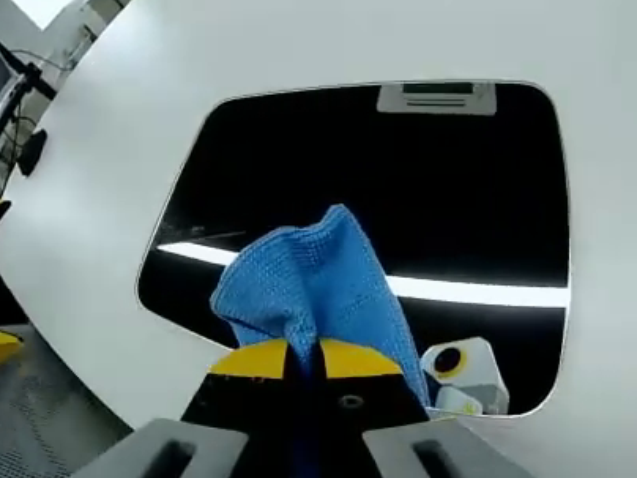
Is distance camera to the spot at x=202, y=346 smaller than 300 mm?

Yes

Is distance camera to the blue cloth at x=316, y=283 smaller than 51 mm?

No

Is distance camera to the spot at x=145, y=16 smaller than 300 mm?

No

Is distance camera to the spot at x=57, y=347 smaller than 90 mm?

No

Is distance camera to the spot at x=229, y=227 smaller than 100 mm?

No

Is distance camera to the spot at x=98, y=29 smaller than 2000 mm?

No

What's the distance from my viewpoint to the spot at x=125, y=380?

175 mm

